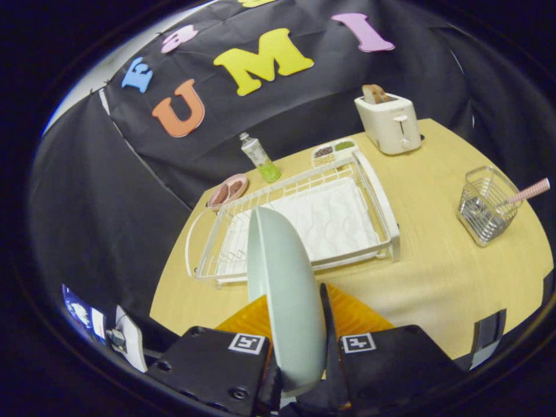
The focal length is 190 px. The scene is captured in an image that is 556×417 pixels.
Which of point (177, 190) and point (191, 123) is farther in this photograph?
point (177, 190)

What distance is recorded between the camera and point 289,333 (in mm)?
67

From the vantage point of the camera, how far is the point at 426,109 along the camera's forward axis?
1.643 ft

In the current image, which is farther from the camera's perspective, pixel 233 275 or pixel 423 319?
pixel 233 275

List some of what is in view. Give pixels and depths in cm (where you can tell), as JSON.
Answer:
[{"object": "pale plate", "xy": [284, 289], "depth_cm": 8.7}, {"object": "wire basket", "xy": [484, 205]}]

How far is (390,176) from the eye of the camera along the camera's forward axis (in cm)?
38.8

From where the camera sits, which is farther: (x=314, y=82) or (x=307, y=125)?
(x=307, y=125)

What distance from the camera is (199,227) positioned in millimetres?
695

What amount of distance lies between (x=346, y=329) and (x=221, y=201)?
0.725 metres

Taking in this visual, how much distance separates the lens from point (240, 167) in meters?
0.897

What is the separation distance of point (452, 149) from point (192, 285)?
2.887 feet

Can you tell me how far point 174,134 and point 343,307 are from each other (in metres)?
1.030

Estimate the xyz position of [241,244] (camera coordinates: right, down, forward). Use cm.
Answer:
(-9.5, 10.3, 45.7)

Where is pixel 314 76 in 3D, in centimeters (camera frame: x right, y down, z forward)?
(11.1, -59.6, 53.9)

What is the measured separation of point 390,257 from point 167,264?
0.753 metres

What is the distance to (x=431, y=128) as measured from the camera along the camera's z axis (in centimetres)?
46.2

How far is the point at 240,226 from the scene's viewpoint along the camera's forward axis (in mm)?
519

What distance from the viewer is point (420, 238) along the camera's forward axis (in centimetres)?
23.4
